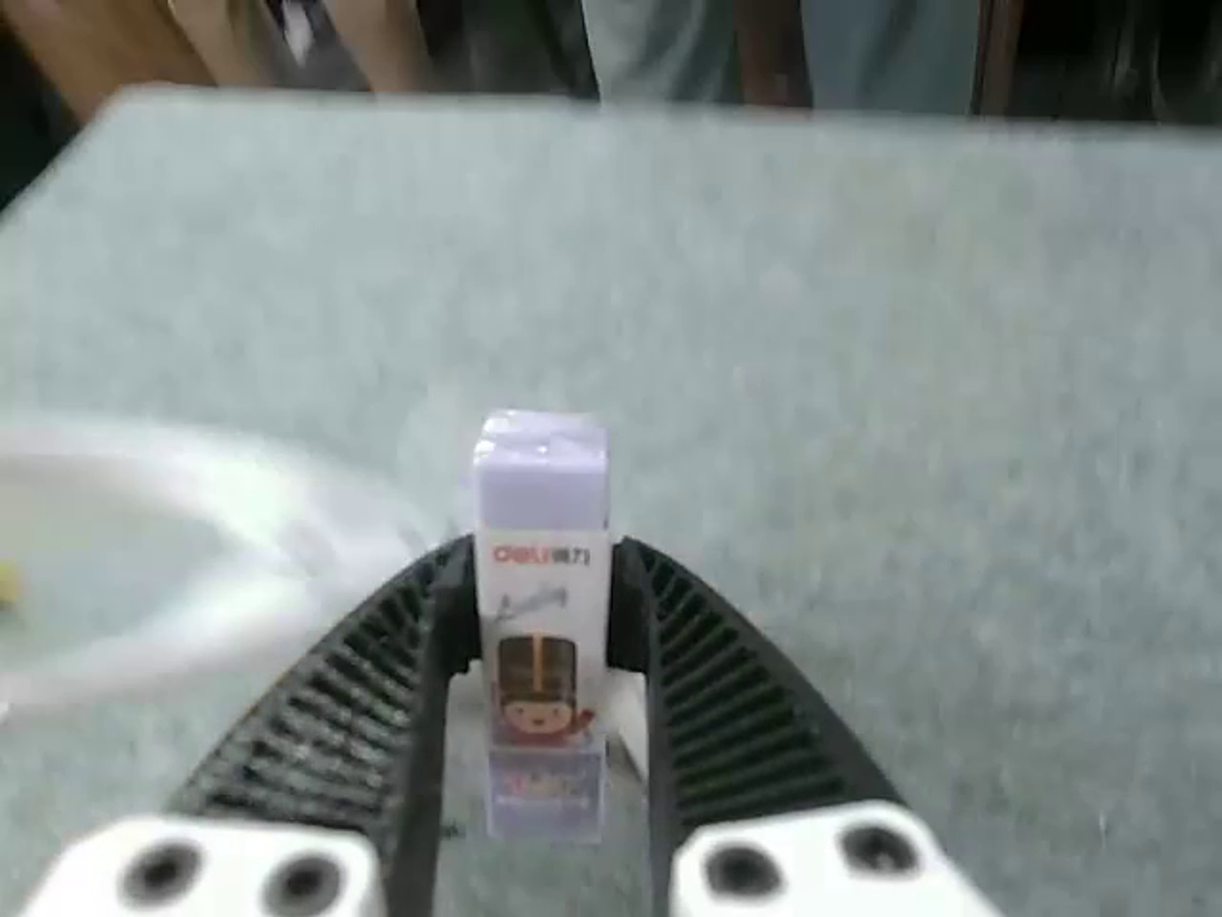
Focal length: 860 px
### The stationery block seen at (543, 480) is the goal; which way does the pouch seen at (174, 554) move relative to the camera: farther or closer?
closer

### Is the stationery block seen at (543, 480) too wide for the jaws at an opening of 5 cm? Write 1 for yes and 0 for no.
0

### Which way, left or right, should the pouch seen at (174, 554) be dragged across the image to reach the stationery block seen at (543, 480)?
right

